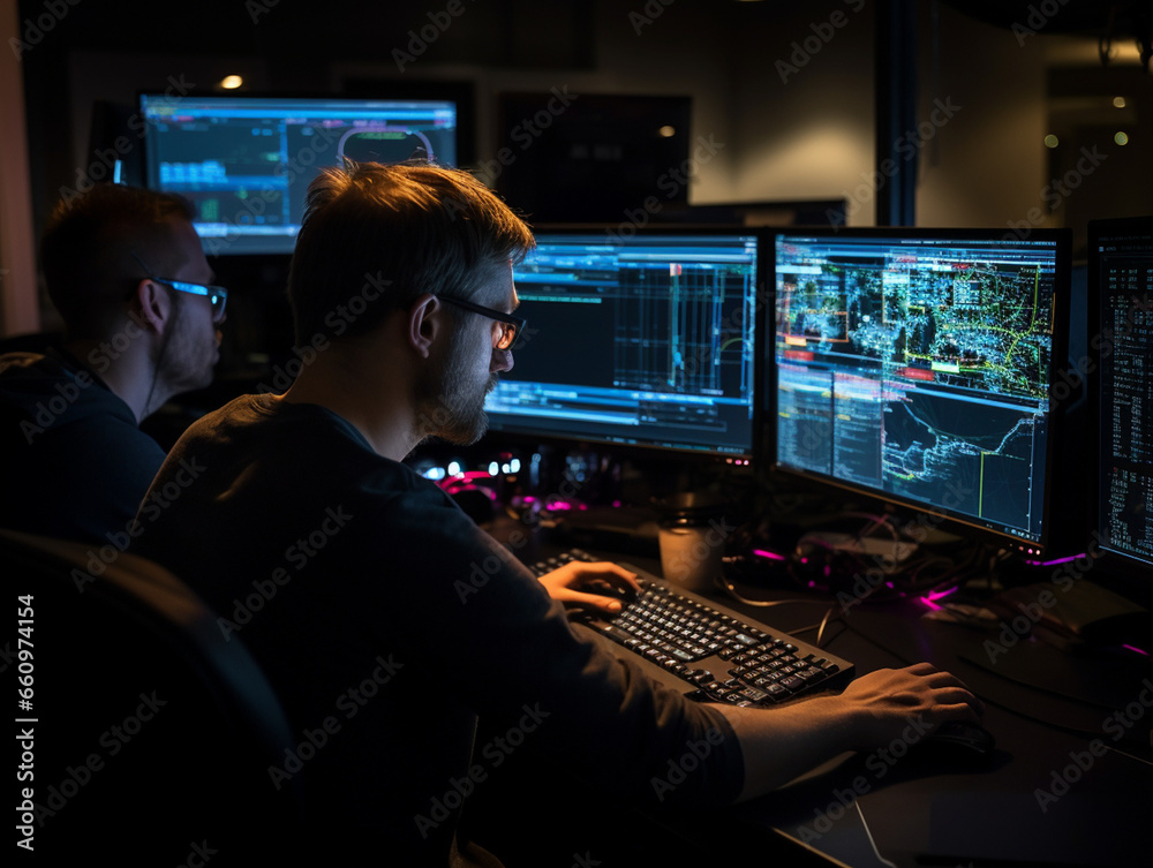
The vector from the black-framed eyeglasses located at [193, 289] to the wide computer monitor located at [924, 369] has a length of 3.2 feet.
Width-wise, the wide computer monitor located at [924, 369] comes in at 1.5 feet.
